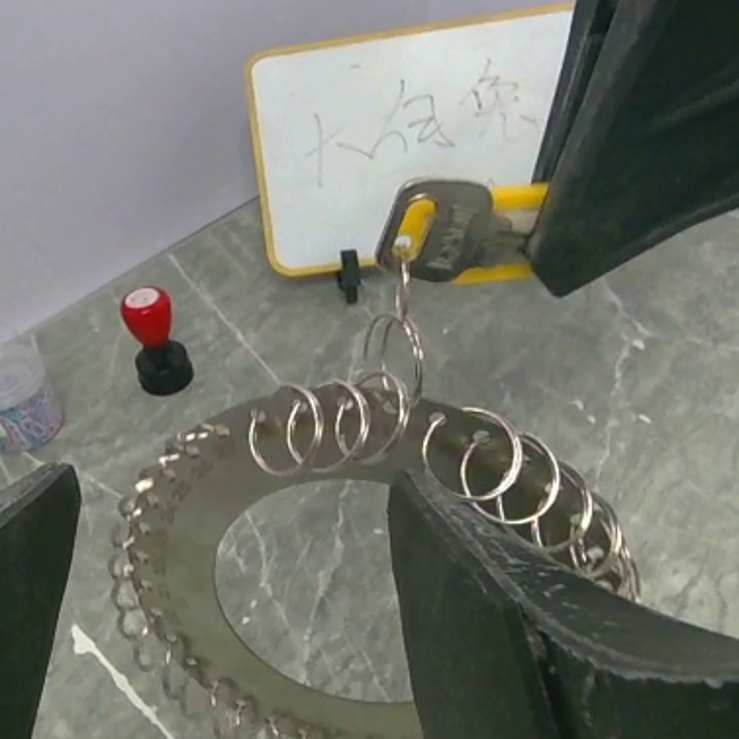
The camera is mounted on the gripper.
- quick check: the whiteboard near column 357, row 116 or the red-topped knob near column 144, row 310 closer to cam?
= red-topped knob
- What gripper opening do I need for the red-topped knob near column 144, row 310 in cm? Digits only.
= 3.4
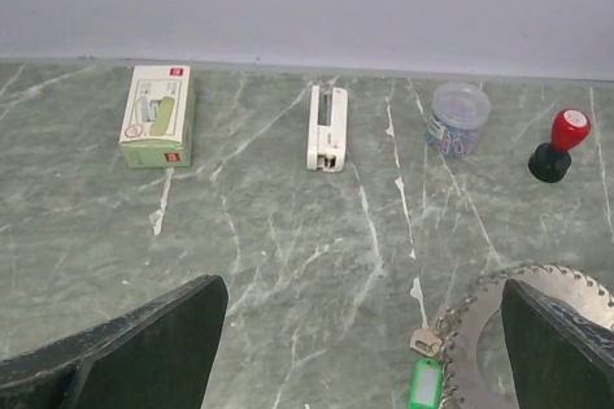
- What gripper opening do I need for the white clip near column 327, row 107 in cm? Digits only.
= 3.6
